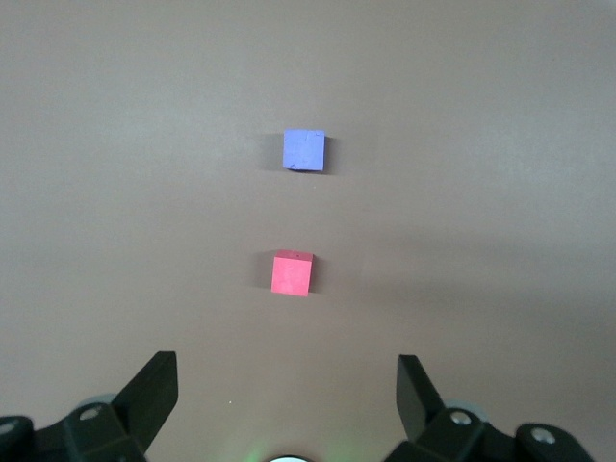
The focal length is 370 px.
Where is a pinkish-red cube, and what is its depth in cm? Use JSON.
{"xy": [292, 273], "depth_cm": 59.9}
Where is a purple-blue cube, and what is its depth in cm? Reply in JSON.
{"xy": [303, 150], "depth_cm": 56.6}
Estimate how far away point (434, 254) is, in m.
0.644
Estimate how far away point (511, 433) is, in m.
0.685
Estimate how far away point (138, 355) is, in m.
0.692
